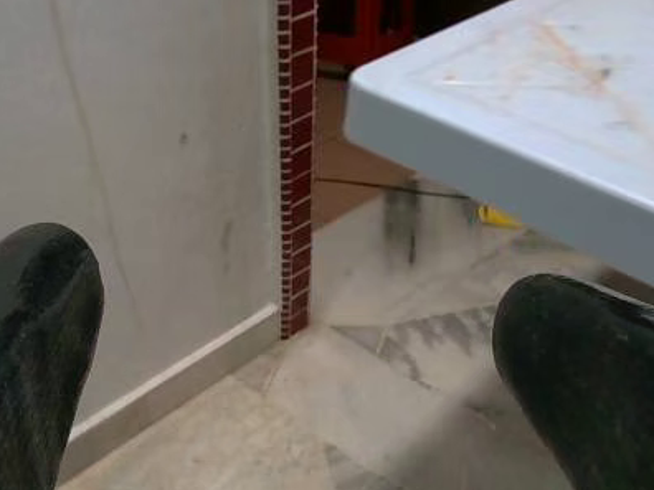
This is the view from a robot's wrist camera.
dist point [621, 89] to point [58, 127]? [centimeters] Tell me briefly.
Straight-line distance, point [621, 89] to point [58, 127]: 56.6 cm.
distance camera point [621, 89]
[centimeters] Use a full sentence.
Seen from the camera, point [621, 89] lies at a depth of 42.8 cm.
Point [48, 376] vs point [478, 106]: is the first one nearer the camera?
yes
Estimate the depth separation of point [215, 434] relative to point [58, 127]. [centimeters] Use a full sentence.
The range offset of point [215, 434] beyond point [58, 127] is 32.1 cm.
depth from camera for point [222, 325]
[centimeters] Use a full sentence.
The distance from the camera to point [222, 325] is 109.1 cm.
